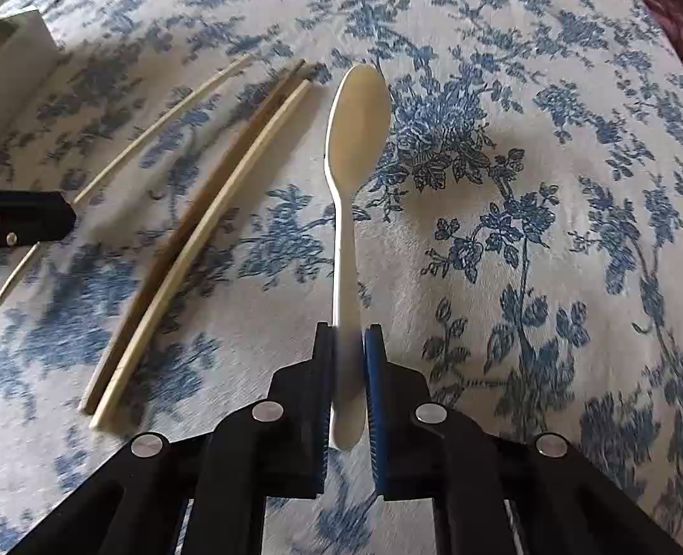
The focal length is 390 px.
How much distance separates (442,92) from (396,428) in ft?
0.578

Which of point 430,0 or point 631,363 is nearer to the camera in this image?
point 631,363

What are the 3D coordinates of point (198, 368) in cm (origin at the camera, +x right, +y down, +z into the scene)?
(-5.3, 3.5, 13.6)

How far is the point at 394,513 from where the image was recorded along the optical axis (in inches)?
4.53

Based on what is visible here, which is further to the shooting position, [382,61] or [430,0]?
[430,0]

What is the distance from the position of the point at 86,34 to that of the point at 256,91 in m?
0.220

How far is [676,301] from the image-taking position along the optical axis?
13.8 centimetres

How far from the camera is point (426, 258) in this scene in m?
0.151

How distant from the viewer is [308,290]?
0.148 m

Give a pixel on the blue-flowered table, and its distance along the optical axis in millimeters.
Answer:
(572, 68), 202 millimeters

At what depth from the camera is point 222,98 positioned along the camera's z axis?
0.190 m

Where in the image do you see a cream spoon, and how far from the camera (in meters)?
[354,144], 0.152 meters

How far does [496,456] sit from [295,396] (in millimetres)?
49

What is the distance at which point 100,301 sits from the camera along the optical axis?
147 millimetres

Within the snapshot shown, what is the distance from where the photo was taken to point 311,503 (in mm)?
117

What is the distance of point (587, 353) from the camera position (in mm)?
133

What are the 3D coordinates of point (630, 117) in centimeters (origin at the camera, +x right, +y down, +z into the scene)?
(18.8, -9.8, 18.5)

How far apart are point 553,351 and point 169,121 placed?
0.708ft

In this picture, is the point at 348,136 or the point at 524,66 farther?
the point at 524,66
